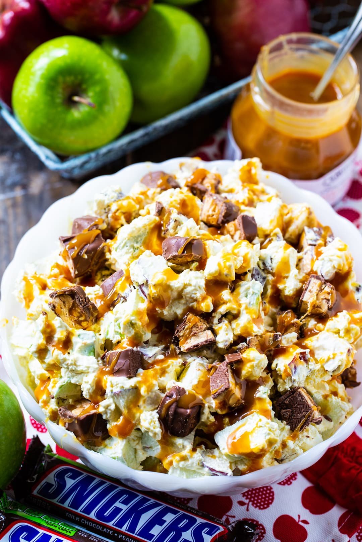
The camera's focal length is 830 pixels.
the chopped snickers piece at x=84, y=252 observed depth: 42.4 cm
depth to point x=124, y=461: 39.2 cm
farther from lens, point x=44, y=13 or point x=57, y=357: Point x=44, y=13
